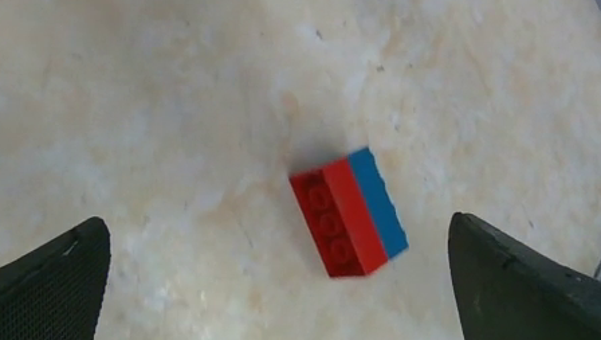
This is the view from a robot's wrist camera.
larger camera distance the spot at pixel (490,245) or the spot at pixel (486,128): the spot at pixel (486,128)
the spot at pixel (446,249) depth from viewpoint: 40.2 cm
distance the spot at pixel (486,128) to the spot at pixel (446,249): 11.2 cm
camera range to the spot at pixel (266,67): 33.9 cm
the spot at pixel (207,42) depth: 31.7 cm
distance from camera to the spot at pixel (318,92): 35.9 cm
